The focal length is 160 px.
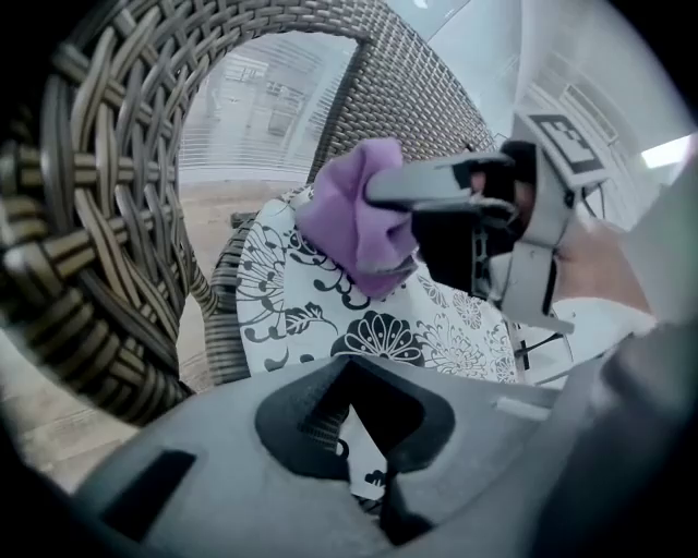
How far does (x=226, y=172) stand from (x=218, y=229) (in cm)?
37.7

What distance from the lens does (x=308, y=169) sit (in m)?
0.913

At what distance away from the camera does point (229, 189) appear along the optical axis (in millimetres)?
620

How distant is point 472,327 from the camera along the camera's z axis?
211 millimetres

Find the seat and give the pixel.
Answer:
[404, 326]

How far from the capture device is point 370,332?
0.390ft

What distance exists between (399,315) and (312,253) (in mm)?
96

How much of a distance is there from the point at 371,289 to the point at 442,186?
3.47 inches

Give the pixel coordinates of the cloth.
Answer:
(354, 213)

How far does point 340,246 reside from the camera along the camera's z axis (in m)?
0.129

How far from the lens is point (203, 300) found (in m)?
0.073

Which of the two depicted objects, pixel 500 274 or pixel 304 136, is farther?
pixel 304 136

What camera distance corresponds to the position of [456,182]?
0.079 meters

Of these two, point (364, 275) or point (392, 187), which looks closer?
point (392, 187)

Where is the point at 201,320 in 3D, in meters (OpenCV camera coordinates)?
(-0.390, 0.118, 0.344)

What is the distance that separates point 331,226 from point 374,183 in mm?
45

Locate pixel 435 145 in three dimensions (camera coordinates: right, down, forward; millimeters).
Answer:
(163, -247, 241)

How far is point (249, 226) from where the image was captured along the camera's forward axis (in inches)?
5.46
